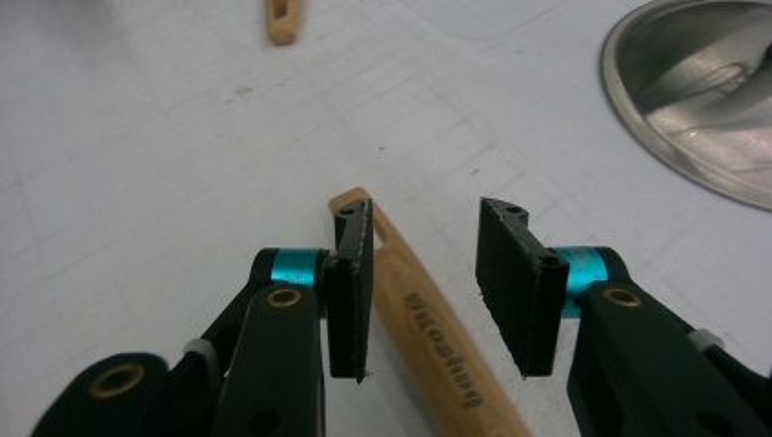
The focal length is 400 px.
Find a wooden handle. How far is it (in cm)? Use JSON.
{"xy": [476, 412], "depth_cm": 11.7}
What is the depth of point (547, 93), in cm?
19.8
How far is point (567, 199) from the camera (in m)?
0.168
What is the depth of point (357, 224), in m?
0.088
